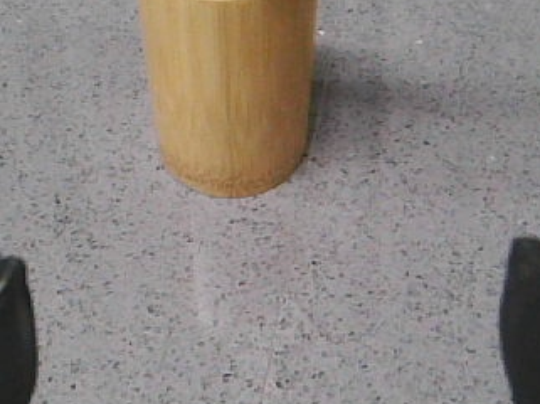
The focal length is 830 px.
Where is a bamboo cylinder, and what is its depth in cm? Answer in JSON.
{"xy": [227, 44], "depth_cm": 33.3}
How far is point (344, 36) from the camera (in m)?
0.500
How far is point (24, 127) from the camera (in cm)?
44.4
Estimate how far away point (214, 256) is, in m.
0.387
